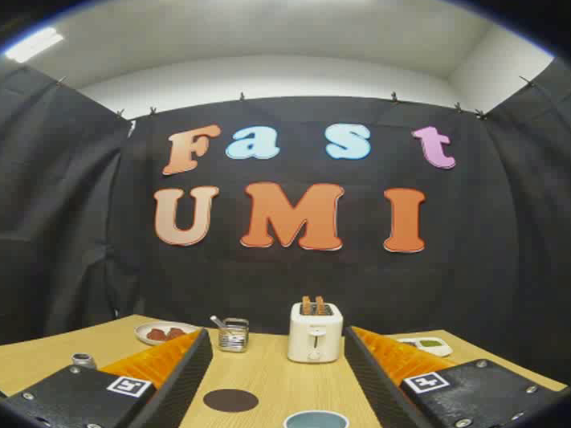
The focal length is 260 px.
Which is nearer to us in this shot, the spot at pixel (277, 134) or the spot at pixel (271, 315)?
the spot at pixel (271, 315)

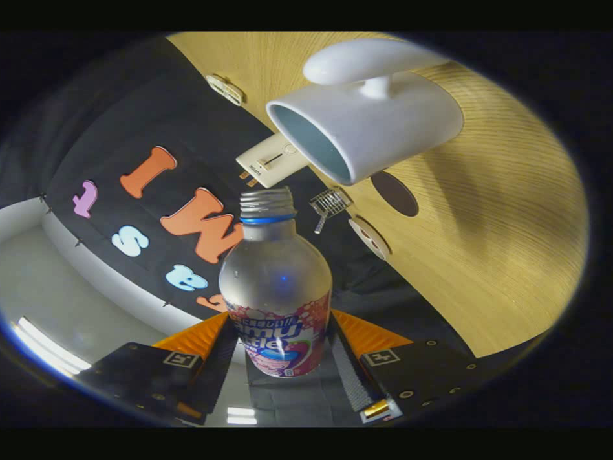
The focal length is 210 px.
Which is nearer to us in this shot, the spot at pixel (192, 178) or the spot at pixel (441, 251)?
the spot at pixel (441, 251)

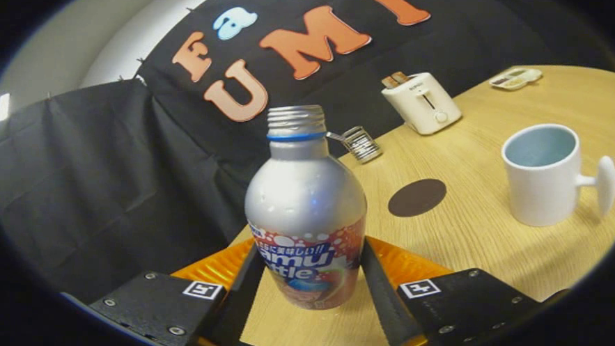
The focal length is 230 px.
Which is nearer to us in this shot, the spot at pixel (368, 34) or the spot at pixel (269, 186)?
the spot at pixel (269, 186)

